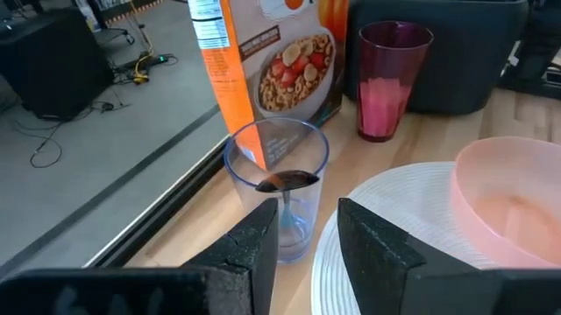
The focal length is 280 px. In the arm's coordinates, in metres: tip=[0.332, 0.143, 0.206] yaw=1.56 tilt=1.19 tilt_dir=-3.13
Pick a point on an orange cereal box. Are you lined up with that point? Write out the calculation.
Orange cereal box: pixel (272, 40)
Spot straight below the gripper: below the picture
Error right in the picture ≈ -0.025 m
Error up in the picture ≈ 0.269 m
Picture right, in the arm's axes = (cos(yaw), sin(yaw)) = (cos(1.56), sin(1.56)) = (0.011, 1.000)
Picture up, in the arm's axes = (-sin(yaw), cos(yaw)) = (-1.000, 0.011)
Move = error right * picture right + error up * picture up = -0.025 * (0.011, 1.000) + 0.269 * (-1.000, 0.011) = (-0.269, -0.022) m
Target = tip + move = (0.332, 0.143) + (-0.269, -0.022) = (0.063, 0.121) m
Distance to move = sqrt((-0.269)^2 + (-0.022)^2) = 0.270 m
Lined up (within 0.02 m)? 0.270 >= 0.02, so no
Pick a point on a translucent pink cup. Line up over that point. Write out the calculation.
Translucent pink cup: pixel (396, 40)
Spot straight below the gripper: below the picture
Error right in the picture ≈ 0.152 m
Error up in the picture ≈ 0.357 m
Picture right, in the arm's axes = (cos(yaw), sin(yaw)) = (cos(1.56), sin(1.56)) = (0.011, 1.000)
Picture up, in the arm's axes = (-sin(yaw), cos(yaw)) = (-1.000, 0.011)
Move = error right * picture right + error up * picture up = 0.152 * (0.011, 1.000) + 0.357 * (-1.000, 0.011) = (-0.355, 0.156) m
Target = tip + move = (0.332, 0.143) + (-0.355, 0.156) = (-0.023, 0.299) m
Distance to move = sqrt((-0.355)^2 + 0.156^2) = 0.388 m
Lined up already (within 0.02 m)? 0.388 >= 0.02, so no
